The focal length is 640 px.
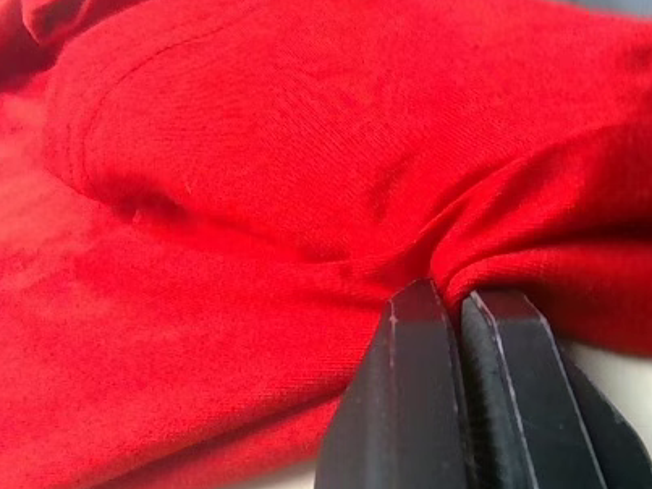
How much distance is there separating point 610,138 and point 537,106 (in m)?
0.014

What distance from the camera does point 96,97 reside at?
149 millimetres

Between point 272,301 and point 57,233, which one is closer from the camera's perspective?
point 272,301

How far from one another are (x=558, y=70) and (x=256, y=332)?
0.065 m

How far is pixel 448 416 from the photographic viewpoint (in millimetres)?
63

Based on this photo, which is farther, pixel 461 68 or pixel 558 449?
pixel 461 68

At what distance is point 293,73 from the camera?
12.6 centimetres

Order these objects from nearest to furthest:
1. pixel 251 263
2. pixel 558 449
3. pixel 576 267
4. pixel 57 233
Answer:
pixel 558 449
pixel 576 267
pixel 251 263
pixel 57 233

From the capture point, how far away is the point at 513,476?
0.197 feet

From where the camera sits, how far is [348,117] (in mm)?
113

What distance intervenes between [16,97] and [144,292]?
0.135 metres

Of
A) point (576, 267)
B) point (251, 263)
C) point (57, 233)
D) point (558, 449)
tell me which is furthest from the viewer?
point (57, 233)

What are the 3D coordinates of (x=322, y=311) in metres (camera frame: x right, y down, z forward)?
(0.000, 0.011, 0.104)

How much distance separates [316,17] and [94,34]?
66 millimetres

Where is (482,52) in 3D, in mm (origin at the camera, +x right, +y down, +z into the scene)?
(27, -34, 109)

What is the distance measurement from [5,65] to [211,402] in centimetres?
18.0

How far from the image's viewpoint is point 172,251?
0.424 feet

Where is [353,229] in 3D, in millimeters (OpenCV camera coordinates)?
(5, -3, 105)

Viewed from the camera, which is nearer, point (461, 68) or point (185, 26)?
point (461, 68)

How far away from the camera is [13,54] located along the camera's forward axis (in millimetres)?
227

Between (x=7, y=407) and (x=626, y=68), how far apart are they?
127 millimetres

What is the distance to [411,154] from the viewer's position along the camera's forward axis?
103mm

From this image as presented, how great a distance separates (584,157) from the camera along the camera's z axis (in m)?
0.085
